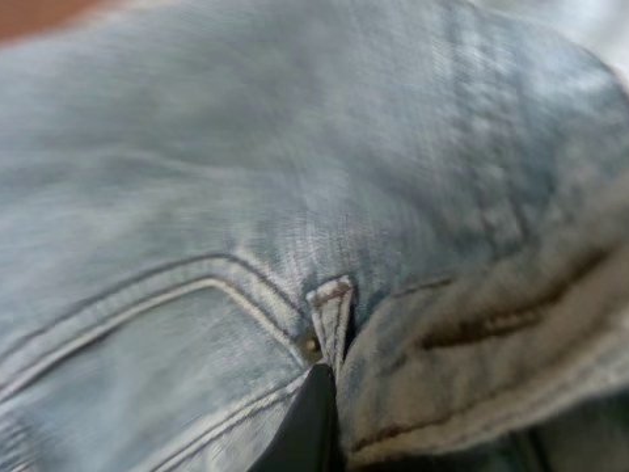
Aligning the TCP with the denim near <262, 188> requires a shift to the left.
To face the denim near <262, 188> head-on, the arm should shift in its camera frame up.
In the pointing direction, the distance still to close between the jaws and the denim near <262, 188> is 6.1 centimeters.
